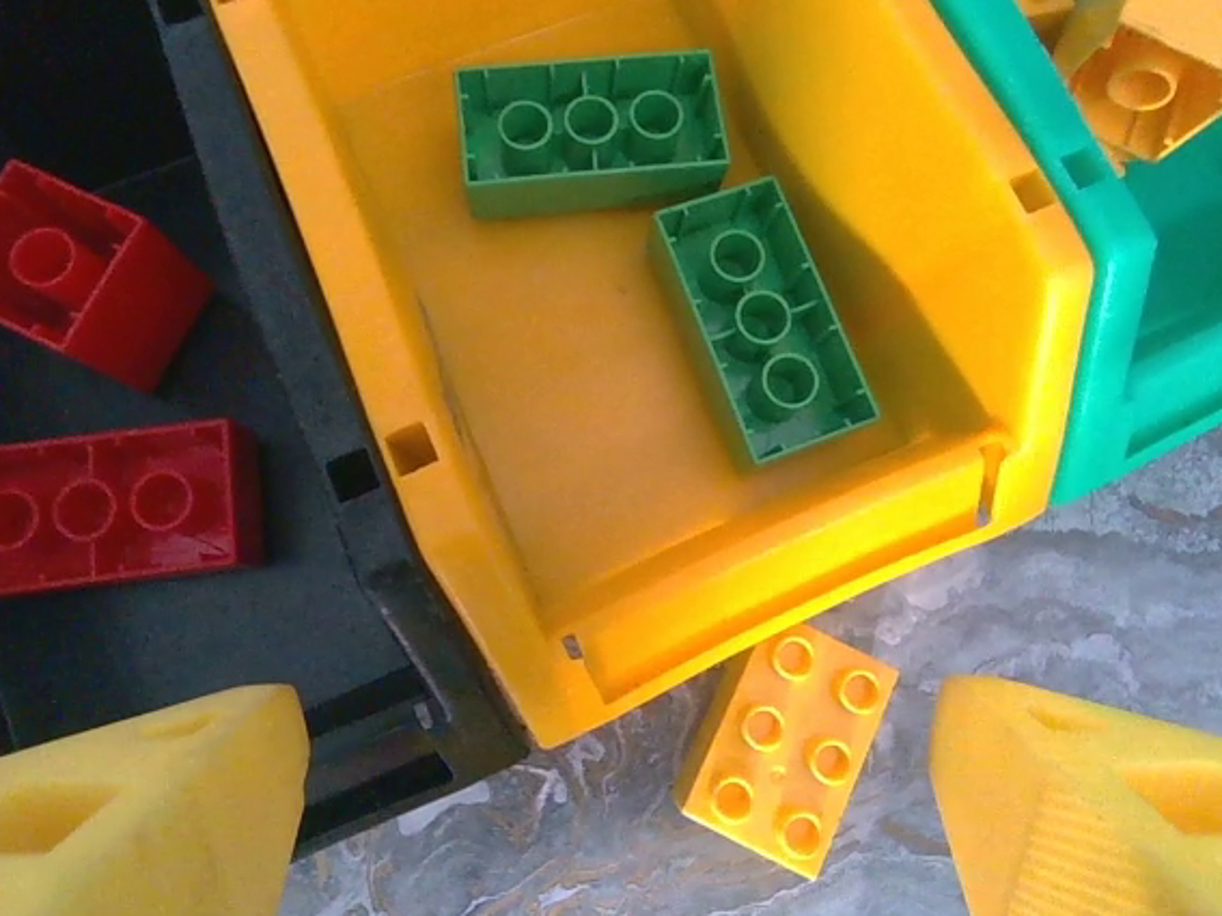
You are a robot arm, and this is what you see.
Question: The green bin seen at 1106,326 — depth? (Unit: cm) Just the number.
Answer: 15.1

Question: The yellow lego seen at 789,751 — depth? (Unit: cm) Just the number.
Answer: 18.2

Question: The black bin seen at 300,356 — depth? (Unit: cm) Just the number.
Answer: 13.4

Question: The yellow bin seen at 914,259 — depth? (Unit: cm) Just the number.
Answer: 17.6

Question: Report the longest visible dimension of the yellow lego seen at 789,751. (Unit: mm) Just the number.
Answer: 48

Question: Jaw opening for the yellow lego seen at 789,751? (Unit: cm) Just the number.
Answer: 3.4

